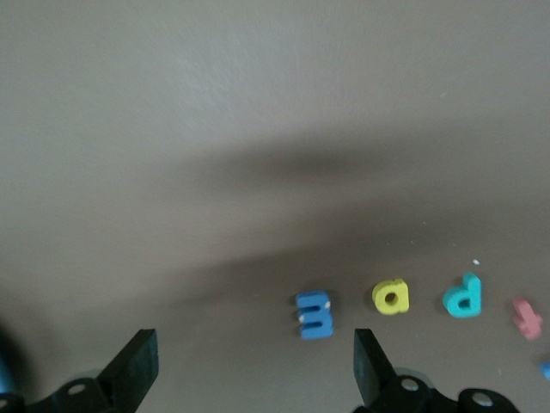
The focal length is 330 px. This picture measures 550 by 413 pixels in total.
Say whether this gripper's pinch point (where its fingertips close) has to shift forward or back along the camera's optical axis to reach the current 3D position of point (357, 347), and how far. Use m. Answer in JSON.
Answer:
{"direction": "back", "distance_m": 0.021}

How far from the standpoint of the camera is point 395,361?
0.269m

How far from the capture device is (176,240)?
0.782ft

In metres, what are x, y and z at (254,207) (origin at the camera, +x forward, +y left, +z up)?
(0.233, 0.016, 0.002)

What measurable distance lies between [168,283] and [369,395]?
17.0 centimetres

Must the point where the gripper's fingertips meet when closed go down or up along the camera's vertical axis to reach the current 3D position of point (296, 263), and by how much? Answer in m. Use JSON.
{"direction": "up", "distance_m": 0.023}

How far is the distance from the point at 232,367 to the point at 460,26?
291 millimetres

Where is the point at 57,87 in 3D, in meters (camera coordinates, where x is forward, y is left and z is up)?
(0.210, 0.141, 0.078)

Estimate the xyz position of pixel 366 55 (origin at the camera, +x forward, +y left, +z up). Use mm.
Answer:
(209, -56, 98)

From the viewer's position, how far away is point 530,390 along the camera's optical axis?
0.279 meters

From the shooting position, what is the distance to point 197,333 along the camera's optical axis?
258mm

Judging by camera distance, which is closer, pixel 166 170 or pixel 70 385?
pixel 70 385

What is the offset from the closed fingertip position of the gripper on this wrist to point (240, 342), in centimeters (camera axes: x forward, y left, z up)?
(9.7, 1.9, -4.2)

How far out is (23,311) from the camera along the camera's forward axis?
251mm

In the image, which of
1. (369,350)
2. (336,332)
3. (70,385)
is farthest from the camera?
(336,332)

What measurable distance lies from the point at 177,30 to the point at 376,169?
0.155m

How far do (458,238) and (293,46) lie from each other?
177mm

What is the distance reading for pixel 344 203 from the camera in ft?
0.766

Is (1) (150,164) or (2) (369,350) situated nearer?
(2) (369,350)

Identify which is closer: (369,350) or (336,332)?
(369,350)

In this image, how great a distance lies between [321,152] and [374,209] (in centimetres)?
5.5

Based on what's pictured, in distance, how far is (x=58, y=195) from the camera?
0.750ft

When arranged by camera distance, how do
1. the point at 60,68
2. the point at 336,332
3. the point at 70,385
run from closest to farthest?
1. the point at 70,385
2. the point at 60,68
3. the point at 336,332

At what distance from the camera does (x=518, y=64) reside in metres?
0.212

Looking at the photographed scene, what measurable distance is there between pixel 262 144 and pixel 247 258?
8.2cm

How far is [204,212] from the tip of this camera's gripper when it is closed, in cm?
10.1

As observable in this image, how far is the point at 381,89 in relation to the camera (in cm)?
21.4
